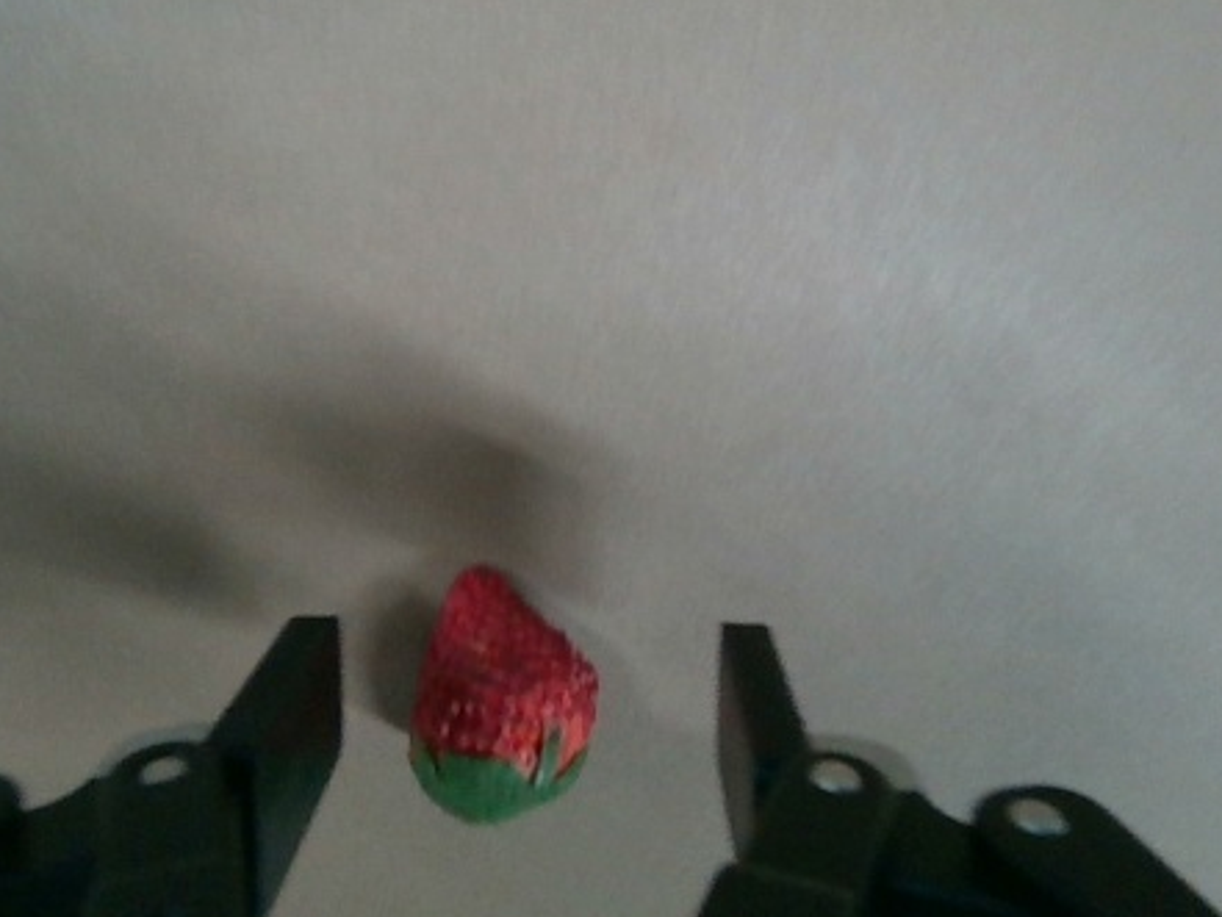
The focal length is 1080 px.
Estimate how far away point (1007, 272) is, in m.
0.19
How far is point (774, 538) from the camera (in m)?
0.19
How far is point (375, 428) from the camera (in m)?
0.18
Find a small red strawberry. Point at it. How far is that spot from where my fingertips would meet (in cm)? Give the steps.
Where the fingertips would meet: pixel (528, 714), depth ≈ 16.4 cm
Small red strawberry: pixel (511, 696), depth ≈ 16.5 cm
Forward = object depth − fingertip depth = 16.5 − 16.4 = 0.1 cm
Right of the fingertips ≈ -0.3 cm
Down from the fingertips ≈ -0.2 cm
Straight-line distance = √(forward² + right² + down²) = √(0.1² + (-0.3)² + (-0.2)²) = 0.4 cm
